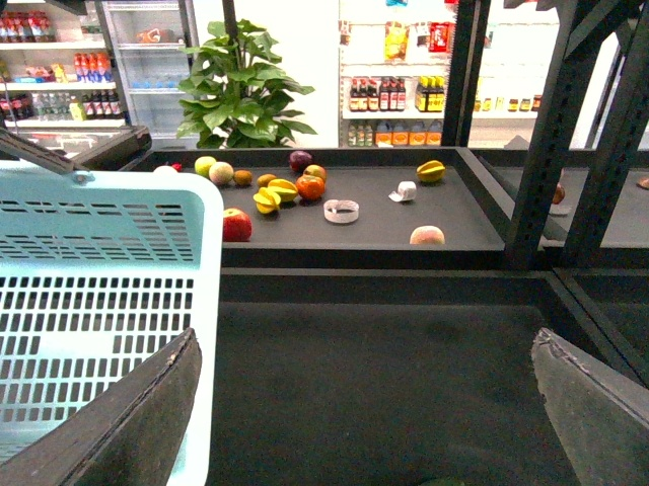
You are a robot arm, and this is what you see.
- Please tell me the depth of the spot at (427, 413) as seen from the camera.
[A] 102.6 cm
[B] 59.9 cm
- B
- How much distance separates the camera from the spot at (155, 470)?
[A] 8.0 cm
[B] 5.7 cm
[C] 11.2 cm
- A
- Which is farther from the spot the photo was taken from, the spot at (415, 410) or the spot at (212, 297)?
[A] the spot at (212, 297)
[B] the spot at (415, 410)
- B
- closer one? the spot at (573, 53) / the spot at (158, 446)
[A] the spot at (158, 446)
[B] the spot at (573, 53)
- A
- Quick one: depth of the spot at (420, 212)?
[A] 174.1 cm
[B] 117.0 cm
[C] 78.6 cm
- B
